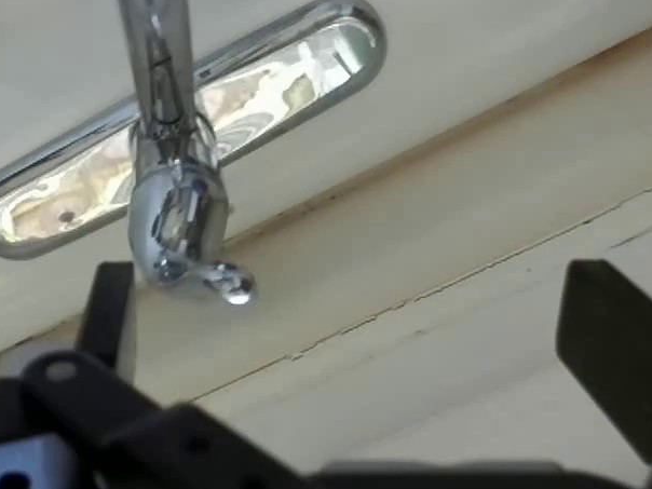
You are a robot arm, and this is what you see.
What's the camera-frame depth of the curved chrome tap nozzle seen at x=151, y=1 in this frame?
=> ~0.295m
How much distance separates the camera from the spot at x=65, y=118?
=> ~0.415m
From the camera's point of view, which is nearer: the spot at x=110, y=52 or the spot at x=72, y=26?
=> the spot at x=110, y=52
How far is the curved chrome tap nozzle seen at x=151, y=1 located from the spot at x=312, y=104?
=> ~0.150m
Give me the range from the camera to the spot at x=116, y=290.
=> ~0.138m
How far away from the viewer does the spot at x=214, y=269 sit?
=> ~0.259m
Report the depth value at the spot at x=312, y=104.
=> ~0.432m
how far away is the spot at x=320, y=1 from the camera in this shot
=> ~0.414m
